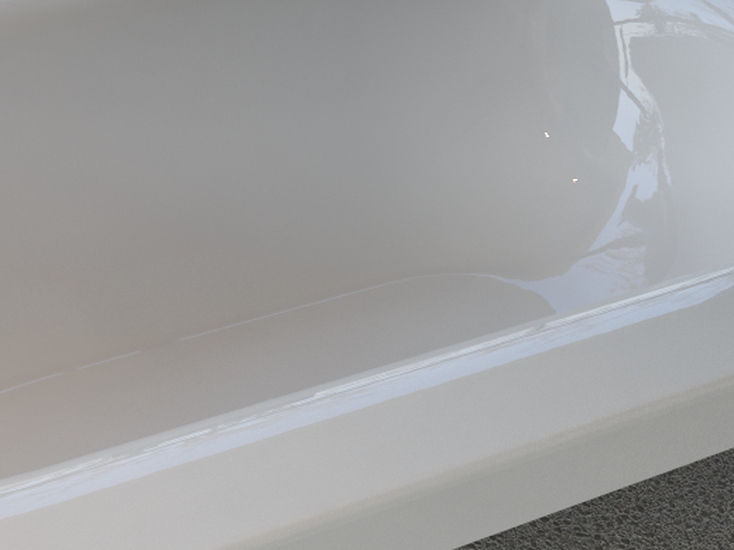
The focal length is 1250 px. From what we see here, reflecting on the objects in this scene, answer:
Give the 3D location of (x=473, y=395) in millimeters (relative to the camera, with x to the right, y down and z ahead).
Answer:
(90, 101, 1081)

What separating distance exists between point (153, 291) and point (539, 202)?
2.15 ft

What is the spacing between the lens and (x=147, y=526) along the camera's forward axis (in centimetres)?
95

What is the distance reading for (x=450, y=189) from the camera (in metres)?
2.12

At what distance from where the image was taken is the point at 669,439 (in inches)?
43.5

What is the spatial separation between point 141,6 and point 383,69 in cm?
43

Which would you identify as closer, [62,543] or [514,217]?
[62,543]

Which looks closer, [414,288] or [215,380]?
[215,380]

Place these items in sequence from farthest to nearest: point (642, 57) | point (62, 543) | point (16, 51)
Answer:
point (642, 57)
point (16, 51)
point (62, 543)

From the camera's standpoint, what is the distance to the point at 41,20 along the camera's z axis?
6.06 ft

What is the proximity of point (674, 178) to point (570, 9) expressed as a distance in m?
0.34

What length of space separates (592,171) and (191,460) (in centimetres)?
122

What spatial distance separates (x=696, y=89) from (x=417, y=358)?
100cm

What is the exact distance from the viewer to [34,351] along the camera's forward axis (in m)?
1.87

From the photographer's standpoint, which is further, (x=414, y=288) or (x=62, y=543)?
(x=414, y=288)

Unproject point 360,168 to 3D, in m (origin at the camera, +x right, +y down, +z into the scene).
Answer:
(-0.01, -0.18, 2.09)

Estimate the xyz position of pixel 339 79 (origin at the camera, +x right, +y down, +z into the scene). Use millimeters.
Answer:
(-45, -325, 2066)

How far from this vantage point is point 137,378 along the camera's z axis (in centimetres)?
185

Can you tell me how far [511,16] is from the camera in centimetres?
210

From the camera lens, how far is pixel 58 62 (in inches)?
73.6

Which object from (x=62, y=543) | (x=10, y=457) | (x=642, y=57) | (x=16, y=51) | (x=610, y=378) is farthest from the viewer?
(x=642, y=57)

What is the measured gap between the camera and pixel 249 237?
6.60 feet

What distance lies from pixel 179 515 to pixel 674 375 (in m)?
0.44
